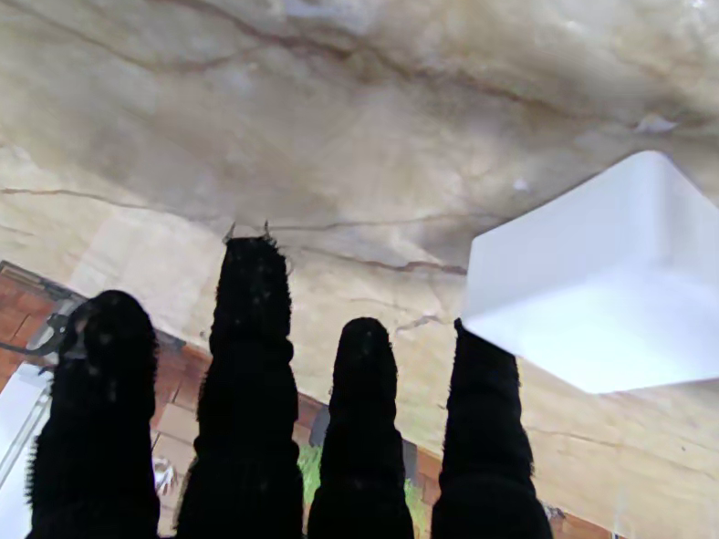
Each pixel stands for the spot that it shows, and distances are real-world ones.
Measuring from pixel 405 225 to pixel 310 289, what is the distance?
71mm

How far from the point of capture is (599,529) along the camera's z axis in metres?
0.66

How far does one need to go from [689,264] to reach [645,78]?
0.04 m

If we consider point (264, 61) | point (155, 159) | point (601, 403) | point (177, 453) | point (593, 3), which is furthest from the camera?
point (177, 453)

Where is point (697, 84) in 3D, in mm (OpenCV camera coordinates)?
(65, -35, 102)

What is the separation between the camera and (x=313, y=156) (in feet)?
0.48

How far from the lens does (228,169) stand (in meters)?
0.16

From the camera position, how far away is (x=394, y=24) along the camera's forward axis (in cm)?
10.5

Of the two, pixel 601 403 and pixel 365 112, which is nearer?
pixel 365 112

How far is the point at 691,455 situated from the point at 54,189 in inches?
13.31

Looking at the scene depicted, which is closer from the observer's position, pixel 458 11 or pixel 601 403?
pixel 458 11

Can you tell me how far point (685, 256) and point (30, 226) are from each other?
10.61 inches

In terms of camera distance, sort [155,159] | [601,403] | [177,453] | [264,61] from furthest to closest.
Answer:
[177,453] > [601,403] > [155,159] > [264,61]

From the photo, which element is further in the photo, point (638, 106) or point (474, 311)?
point (474, 311)

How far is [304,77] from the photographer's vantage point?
0.12 metres

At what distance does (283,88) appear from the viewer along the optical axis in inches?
4.98

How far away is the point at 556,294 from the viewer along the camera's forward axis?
0.12 meters

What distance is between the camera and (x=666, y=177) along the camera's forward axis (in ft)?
0.38

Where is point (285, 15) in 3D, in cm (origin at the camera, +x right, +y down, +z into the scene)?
(-1.6, -5.5, 10.9)

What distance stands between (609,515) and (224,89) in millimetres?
488

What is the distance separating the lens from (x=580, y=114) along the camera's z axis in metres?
0.11

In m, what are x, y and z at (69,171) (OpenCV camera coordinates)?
(-0.112, -0.038, 0.186)

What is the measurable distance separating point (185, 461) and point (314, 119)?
39.8 cm
